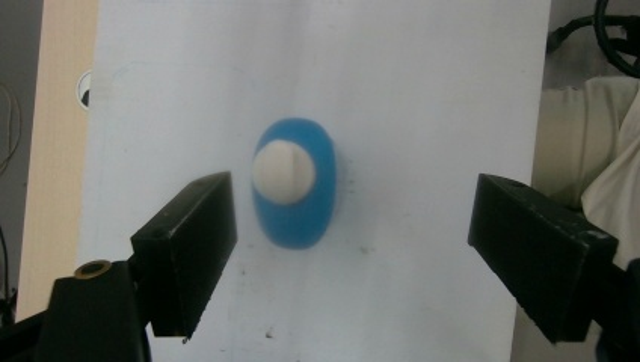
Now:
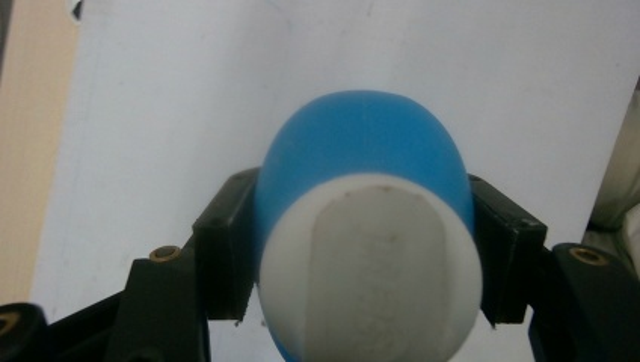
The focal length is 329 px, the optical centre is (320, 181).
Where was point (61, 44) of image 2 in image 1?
[74, 126]
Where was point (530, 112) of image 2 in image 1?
[460, 120]
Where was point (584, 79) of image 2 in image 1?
[499, 86]
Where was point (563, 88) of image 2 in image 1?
[483, 96]
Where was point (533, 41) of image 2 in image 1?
[450, 63]
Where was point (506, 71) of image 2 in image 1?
[433, 91]
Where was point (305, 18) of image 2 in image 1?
[264, 76]
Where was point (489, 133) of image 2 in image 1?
[430, 143]
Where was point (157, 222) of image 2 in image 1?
hidden
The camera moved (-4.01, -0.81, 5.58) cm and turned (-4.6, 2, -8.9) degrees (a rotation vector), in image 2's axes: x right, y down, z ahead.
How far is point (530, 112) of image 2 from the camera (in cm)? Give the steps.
In image 1: (460, 120)
Lens distortion: small
Corrected for the turn = (460, 120) rotated by (4.6, -2, 8.9) degrees = (458, 115)
Shift in x = 458 - 530 = -72 px
Pixels from centre = 458 - 320 = 138 px
Depth = (focal length × move right - pixels from centre × move ahead) / shift = (329 × (-4.01) - 138 × 5.58) / (-72) = (-1319.29 - 770.04) / (-72) = -2089.33 / (-72) = 29.0 cm
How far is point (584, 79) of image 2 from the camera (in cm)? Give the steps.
In image 1: (499, 86)
Lens distortion: small
Corrected for the turn = (499, 86) rotated by (4.6, -2, 8.9) degrees = (503, 87)
Shift in x = 503 - 584 = -81 px
Pixels from centre = 503 - 320 = 183 px
Depth = (focal length × move right - pixels from centre × move ahead) / shift = (329 × (-4.01) - 183 × 5.58) / (-81) = (-1319.29 - 1021.14) / (-81) = -2340.43 / (-81) = 28.9 cm
